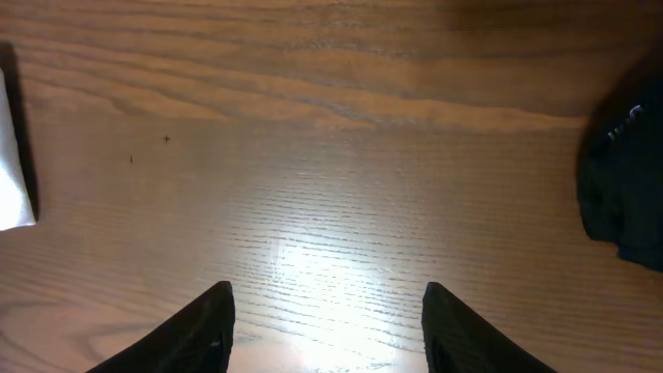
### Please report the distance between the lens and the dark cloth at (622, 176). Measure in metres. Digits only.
0.171

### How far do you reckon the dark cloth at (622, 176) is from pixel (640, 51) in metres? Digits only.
0.080

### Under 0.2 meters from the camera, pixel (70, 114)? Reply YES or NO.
NO

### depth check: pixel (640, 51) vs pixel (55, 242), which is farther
pixel (55, 242)

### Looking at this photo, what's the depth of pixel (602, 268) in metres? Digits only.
0.217

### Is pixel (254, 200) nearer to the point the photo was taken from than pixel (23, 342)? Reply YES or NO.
YES

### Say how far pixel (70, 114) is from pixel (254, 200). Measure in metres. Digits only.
0.173

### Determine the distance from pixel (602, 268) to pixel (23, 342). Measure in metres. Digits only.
0.511

